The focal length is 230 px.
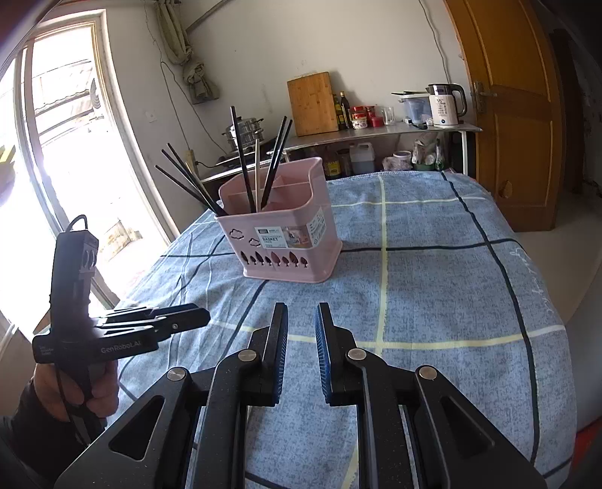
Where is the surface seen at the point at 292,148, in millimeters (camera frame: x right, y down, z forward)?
(-40, -569, 1181)

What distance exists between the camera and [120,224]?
313.9cm

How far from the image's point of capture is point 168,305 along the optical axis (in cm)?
35.0

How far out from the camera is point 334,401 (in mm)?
66

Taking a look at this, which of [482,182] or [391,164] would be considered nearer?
[482,182]

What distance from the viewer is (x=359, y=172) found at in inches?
57.25

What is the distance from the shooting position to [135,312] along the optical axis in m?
0.200

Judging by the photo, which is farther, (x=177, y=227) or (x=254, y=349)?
(x=177, y=227)

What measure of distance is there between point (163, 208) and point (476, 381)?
162.7 cm

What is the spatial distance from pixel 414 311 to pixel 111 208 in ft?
14.244

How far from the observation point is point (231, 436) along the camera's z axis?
43mm

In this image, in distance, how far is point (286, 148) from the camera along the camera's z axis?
119.9cm

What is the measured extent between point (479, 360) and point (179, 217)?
5.352 ft

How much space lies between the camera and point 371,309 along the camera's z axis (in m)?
0.240

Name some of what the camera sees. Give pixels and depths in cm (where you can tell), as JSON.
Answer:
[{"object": "cutting board", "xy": [312, 103], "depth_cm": 132.9}, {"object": "kettle", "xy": [446, 105], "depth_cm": 78.4}, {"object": "wooden door", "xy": [508, 113]}]

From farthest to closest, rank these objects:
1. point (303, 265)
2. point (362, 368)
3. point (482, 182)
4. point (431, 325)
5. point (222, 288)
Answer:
point (482, 182) > point (222, 288) > point (303, 265) > point (431, 325) > point (362, 368)

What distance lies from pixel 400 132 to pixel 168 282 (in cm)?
115.8

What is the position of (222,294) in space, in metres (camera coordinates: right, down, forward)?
(-0.117, 0.063, 0.335)
